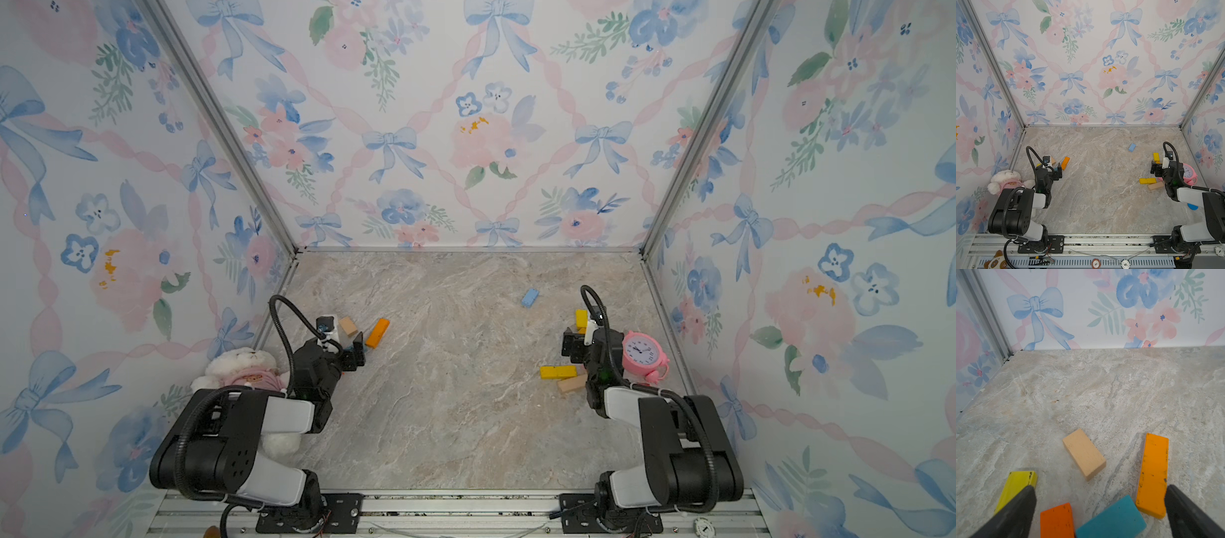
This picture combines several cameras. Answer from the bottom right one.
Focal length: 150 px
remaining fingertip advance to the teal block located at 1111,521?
16 mm
